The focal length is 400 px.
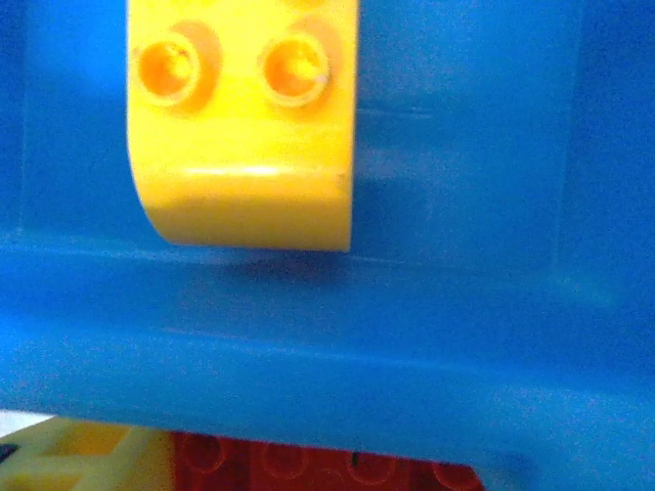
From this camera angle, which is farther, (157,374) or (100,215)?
(100,215)

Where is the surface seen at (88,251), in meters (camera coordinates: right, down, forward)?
(-0.054, 0.001, 0.092)

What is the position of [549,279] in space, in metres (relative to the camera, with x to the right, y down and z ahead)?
(0.049, 0.007, 0.086)

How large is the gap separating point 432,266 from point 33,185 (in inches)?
3.78

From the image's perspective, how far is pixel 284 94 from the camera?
0.051m

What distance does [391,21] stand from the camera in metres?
0.087

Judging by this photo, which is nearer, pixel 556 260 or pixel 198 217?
pixel 198 217

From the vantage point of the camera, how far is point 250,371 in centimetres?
4.3

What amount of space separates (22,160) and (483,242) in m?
0.109

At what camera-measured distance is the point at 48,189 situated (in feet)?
0.313

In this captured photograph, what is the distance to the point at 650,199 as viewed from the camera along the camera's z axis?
64 millimetres

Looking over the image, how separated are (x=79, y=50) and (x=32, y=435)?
8.2 cm

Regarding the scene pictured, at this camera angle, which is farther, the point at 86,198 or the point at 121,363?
the point at 86,198

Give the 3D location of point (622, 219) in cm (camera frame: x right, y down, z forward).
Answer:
(5.3, -0.5, 7.0)

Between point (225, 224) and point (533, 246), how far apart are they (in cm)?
6.6

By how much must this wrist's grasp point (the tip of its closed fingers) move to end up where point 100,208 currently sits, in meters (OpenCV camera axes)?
(-0.054, -0.044, 0.002)

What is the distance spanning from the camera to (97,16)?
0.304 feet

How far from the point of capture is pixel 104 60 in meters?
0.093

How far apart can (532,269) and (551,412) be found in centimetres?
5.3

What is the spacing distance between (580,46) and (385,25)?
0.041 meters

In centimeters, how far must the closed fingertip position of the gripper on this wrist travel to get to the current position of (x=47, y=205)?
8.1

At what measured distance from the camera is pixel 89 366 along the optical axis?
0.044 metres

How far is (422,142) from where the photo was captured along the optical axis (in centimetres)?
8.8

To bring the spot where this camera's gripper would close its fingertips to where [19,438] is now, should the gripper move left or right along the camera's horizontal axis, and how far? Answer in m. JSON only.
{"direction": "left", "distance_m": 0.051}
